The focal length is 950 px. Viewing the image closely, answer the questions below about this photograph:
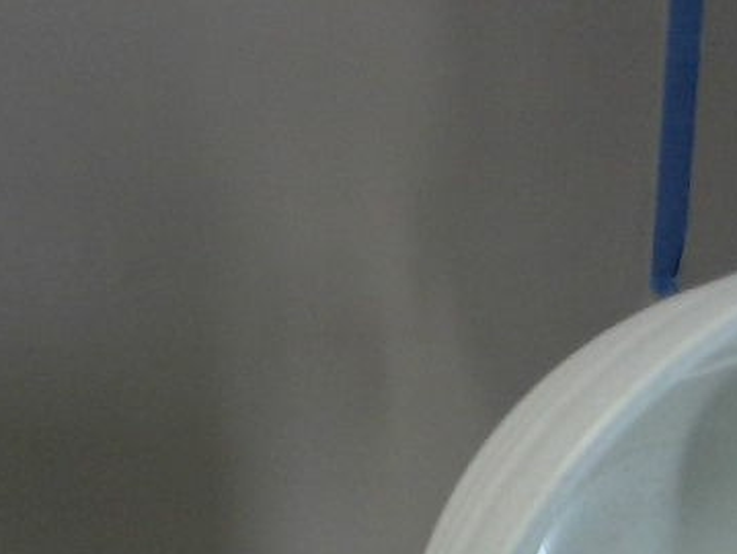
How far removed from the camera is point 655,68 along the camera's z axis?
242 millimetres

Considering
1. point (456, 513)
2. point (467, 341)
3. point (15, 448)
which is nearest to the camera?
point (456, 513)

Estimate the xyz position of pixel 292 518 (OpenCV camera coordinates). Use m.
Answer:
(-0.019, 0.061, 0.234)

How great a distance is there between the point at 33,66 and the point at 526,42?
0.114 metres

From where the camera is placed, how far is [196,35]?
218 mm

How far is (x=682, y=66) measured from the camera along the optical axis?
0.243 metres

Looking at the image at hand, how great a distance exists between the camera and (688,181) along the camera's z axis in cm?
24.7

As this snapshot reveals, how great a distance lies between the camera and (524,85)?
235 mm

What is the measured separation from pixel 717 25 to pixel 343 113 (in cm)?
9.6

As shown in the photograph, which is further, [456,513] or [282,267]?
[282,267]

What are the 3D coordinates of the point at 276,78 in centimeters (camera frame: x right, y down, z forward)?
(-2.1, -4.5, 22.2)

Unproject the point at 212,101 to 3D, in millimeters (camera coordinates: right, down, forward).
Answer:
(-36, -40, 220)

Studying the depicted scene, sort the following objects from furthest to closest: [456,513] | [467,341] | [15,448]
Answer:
1. [467,341]
2. [15,448]
3. [456,513]

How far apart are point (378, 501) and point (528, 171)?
0.091 metres

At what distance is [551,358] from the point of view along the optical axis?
0.800 feet

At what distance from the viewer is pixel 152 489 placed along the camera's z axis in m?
0.226

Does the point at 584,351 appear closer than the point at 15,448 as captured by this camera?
Yes

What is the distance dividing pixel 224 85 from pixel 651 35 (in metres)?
0.105

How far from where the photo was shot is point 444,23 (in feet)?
0.752

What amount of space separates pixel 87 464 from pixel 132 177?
69 millimetres

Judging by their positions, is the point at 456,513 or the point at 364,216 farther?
the point at 364,216

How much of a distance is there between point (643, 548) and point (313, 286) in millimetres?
95

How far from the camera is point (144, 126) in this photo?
21.7cm
